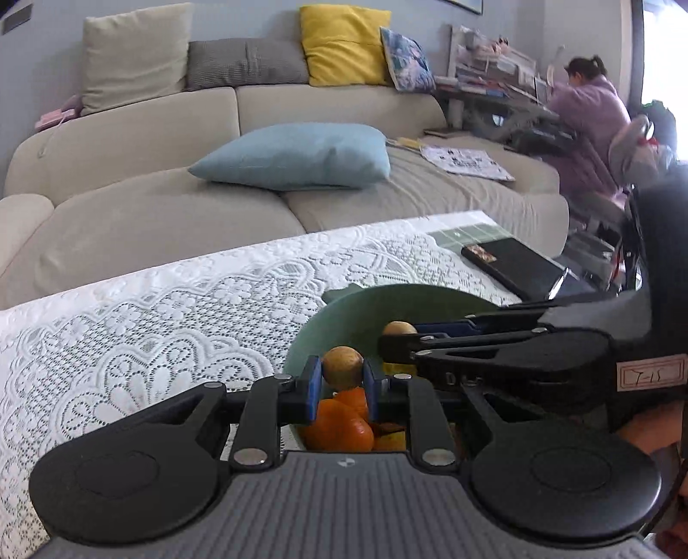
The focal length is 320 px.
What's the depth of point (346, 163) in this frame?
63.8cm
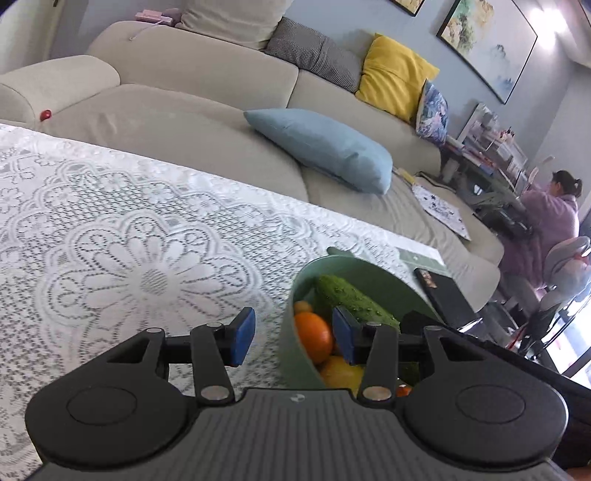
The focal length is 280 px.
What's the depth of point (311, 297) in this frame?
27.0cm
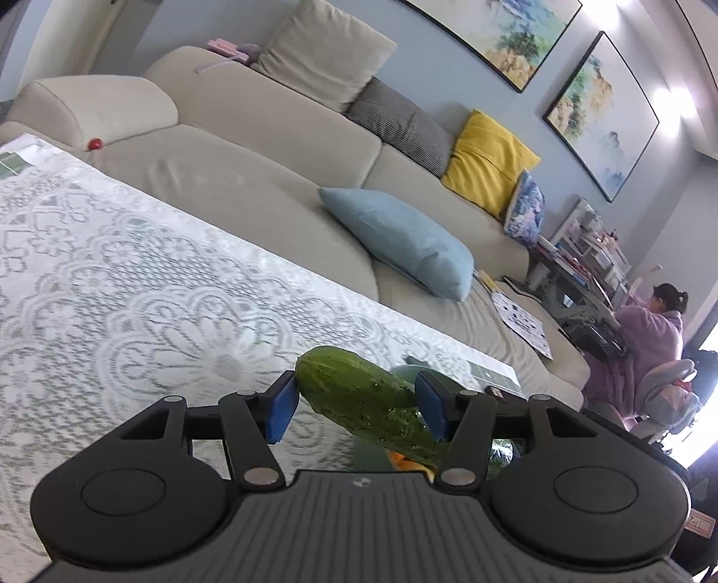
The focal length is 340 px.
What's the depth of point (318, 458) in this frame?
28.7cm
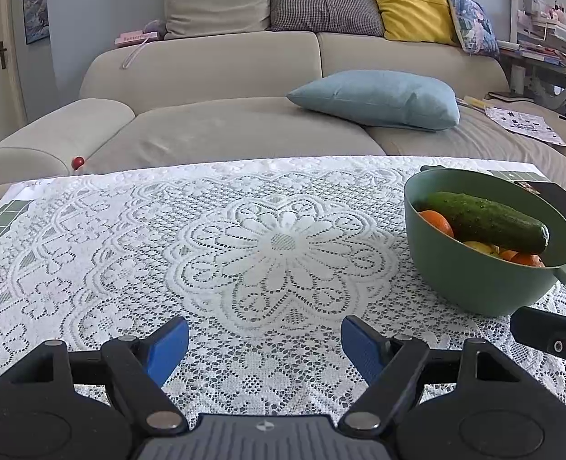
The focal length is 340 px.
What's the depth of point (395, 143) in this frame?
76.0cm
